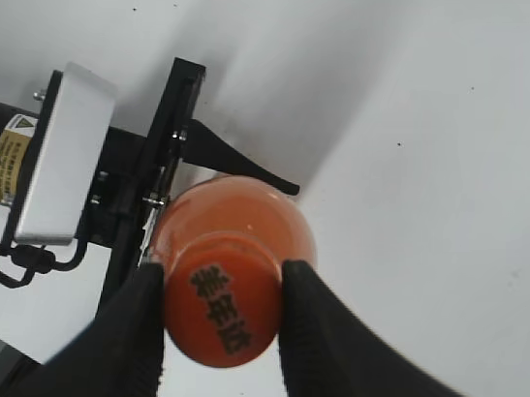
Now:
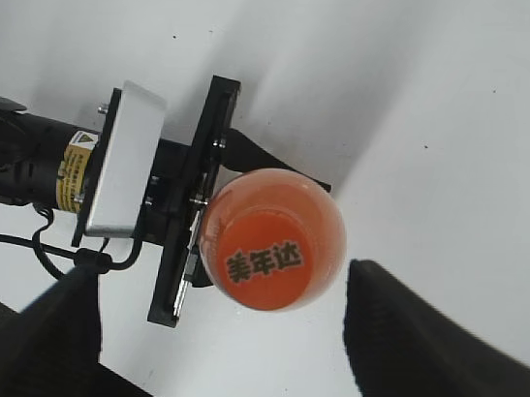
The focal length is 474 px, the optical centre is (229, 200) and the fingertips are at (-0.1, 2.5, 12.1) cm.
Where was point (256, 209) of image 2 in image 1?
[215, 233]
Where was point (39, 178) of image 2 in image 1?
out of view
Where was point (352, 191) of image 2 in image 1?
[320, 188]
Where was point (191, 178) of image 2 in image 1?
[145, 175]
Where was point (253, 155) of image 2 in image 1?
[216, 150]
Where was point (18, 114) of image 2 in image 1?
out of view
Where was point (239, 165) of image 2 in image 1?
[201, 160]
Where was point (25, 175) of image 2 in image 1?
out of view
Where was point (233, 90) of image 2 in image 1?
[196, 76]
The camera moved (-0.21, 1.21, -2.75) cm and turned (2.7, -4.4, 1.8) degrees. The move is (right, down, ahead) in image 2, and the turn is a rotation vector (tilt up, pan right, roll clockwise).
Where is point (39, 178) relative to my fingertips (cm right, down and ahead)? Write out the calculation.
In image 1: out of view, so can't triangulate
Depth by eye: about 28.4 cm
Right of the camera = (x - centre x) * depth / focal length = (39 - 229) * 28.4 / 474 = -11.4 cm
Down from the camera = (y - centre y) * depth / focal length = (178 - 200) * 28.4 / 474 = -1.3 cm
Offset = (right, down, depth) - fingertips = (-11.4, -1.3, 28.4) - (-0.1, 2.5, 12.1) = (-11.3, -3.8, 16.3) cm
Would closing now pinch that exact spot? no
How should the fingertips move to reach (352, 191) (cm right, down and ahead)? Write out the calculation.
In image 1: (320, 188)
Lens distortion: small
Corrected for the turn = (320, 188) rotated by (-2.7, 4.4, -1.8) degrees = (358, 207)
Shift in y = 207 - 191 = 16 px
Pixels from centre = 207 - 200 = 7 px
Depth = (focal length * move down - pixels from centre * move ahead) / shift = (474 * 1.21 - 7 * (-2.75)) / 16 = (573.54 - (-19.25)) / 16 = 592.79 / 16 = 37.0 cm
Right of the camera = (x - centre x) * depth / focal length = (352 - 229) * 37.0 / 474 = 9.6 cm
Down from the camera = (y - centre y) * depth / focal length = (191 - 200) * 37.0 / 474 = -0.7 cm
Offset = (right, down, depth) - fingertips = (9.6, -0.7, 37.0) - (-0.1, 2.5, 12.1) = (9.7, -3.2, 24.9) cm
Would closing now pinch that exact spot? no
